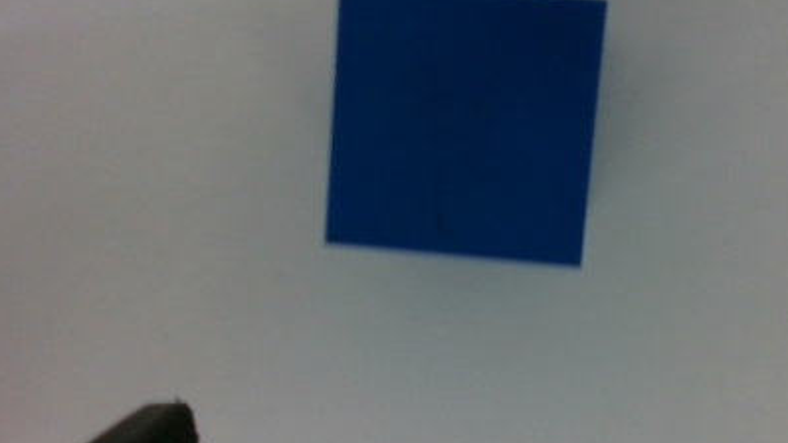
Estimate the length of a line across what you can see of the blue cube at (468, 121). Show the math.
Physical span ≈ 5.2 cm
Endpoints: (334, 110), (592, 133)
Span in pixels = √((592 − 334)² + (133 − 110)²) = 259 px
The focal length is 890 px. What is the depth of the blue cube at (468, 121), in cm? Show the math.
Depth = focal length × physical span / span in pixels = 890 × 5.2 / 259 = 17.9 cm
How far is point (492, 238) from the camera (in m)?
0.185
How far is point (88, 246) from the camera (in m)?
0.218
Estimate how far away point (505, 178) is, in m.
0.180
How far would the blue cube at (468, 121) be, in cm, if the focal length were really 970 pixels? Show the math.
Depth = focal length × physical span / span in pixels = 970 × 5.2 / 259 = 19.5 cm
